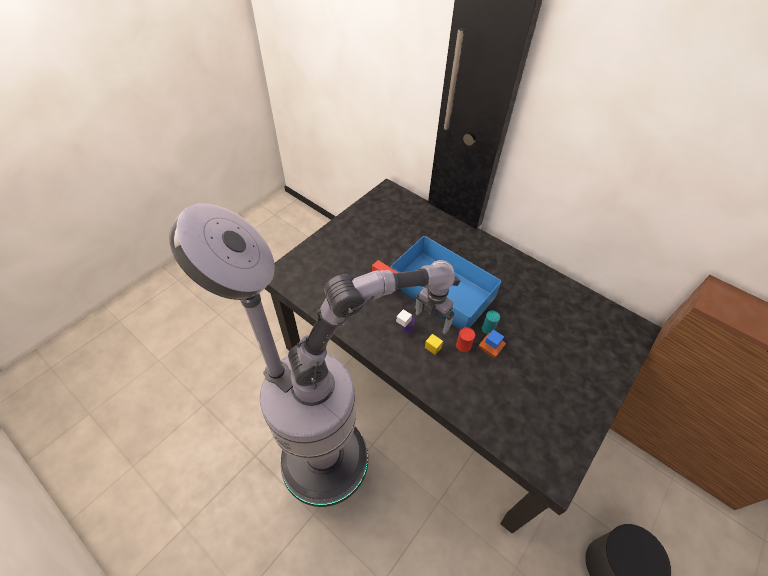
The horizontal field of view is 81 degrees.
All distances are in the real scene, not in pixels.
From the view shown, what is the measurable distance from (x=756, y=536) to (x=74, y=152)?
4.03 meters

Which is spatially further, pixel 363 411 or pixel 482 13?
pixel 363 411

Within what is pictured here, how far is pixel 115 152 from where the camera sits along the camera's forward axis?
8.328 feet

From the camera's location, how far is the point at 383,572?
210.0 cm

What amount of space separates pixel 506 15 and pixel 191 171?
2.21 m

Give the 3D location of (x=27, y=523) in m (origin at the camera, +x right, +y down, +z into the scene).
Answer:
(-1.449, 0.957, 1.811)

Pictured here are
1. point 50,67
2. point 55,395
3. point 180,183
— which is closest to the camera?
point 50,67

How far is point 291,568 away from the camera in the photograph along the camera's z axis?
210.1 cm

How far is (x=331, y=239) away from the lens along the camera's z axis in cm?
243.2

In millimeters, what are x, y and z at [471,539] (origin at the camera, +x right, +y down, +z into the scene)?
(431, 1238, 2193)

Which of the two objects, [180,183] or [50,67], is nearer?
[50,67]

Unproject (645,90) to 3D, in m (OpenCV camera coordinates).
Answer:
(0.942, -0.711, 1.604)

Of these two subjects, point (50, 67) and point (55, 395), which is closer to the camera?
point (50, 67)

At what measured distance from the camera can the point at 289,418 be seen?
1.55 metres

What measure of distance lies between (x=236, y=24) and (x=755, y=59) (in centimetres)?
259.7

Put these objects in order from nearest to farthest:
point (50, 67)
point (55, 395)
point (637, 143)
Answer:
point (637, 143) < point (50, 67) < point (55, 395)

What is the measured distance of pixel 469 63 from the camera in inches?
75.52

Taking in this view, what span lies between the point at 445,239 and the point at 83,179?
6.686ft

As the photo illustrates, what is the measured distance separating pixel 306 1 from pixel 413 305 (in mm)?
1718

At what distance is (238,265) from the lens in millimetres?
1083

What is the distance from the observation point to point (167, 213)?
3.02 meters

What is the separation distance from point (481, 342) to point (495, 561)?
107.4cm

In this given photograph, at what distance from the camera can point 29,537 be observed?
1729 millimetres
